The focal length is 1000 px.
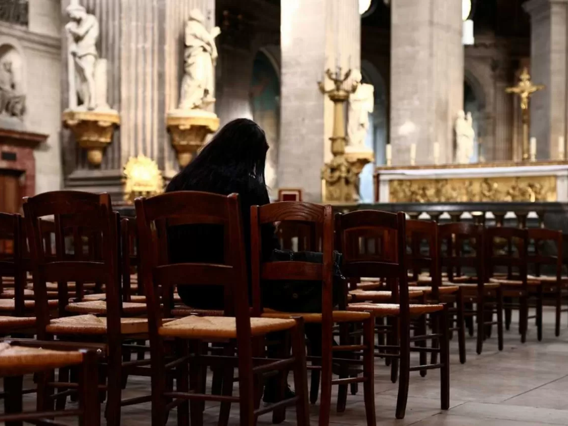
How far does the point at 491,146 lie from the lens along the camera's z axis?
3291 centimetres

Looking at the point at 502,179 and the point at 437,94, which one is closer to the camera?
the point at 502,179

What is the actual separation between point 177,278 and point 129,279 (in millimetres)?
1365

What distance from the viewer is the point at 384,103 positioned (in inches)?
1289

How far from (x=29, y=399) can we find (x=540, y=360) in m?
3.54

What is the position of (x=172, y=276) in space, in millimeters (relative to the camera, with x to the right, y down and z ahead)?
(-423, 239, 3764)

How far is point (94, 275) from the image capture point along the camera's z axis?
3.78 m

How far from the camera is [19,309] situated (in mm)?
4465

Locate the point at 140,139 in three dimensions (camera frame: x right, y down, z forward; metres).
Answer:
(-2.01, -1.03, 13.97)

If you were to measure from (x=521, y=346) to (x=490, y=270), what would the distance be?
0.70 meters

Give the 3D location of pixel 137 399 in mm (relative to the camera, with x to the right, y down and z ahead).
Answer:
(-625, 796, 4254)

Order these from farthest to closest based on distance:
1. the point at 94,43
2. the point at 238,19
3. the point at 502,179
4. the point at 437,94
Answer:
1. the point at 238,19
2. the point at 437,94
3. the point at 502,179
4. the point at 94,43

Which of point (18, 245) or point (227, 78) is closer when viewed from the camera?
point (18, 245)

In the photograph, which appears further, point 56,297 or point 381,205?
point 381,205

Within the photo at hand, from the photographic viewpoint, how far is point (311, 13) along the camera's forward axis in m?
16.7

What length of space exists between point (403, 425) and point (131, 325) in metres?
1.37

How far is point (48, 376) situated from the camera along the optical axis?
391 centimetres

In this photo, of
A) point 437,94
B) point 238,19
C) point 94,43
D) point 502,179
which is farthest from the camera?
point 238,19

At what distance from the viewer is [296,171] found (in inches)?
658

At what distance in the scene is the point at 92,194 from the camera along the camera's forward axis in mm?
3770

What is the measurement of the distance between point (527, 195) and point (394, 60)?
207 inches

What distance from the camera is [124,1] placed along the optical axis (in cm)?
1392

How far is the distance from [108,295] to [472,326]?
5.37 metres
